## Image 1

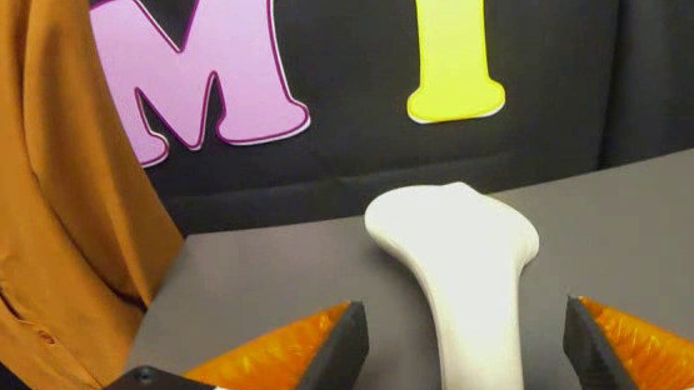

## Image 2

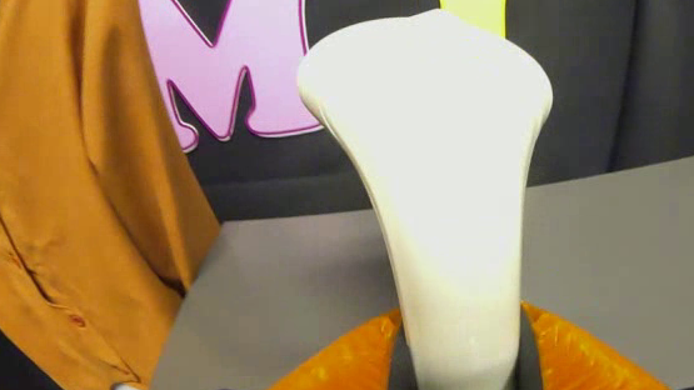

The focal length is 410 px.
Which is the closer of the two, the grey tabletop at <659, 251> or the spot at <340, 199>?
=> grey tabletop at <659, 251>
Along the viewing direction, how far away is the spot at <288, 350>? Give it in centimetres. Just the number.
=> 23.9
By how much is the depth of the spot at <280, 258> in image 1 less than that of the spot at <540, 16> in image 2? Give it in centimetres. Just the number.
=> 28.7
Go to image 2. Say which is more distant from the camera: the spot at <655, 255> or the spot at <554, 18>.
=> spot at <554, 18>
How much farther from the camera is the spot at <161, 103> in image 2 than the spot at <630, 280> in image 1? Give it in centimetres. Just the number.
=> 8.8
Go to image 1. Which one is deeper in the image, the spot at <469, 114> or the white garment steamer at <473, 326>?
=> spot at <469, 114>
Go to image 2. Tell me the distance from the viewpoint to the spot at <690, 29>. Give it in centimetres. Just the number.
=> 48.1
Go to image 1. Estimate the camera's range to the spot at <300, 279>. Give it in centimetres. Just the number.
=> 27.3
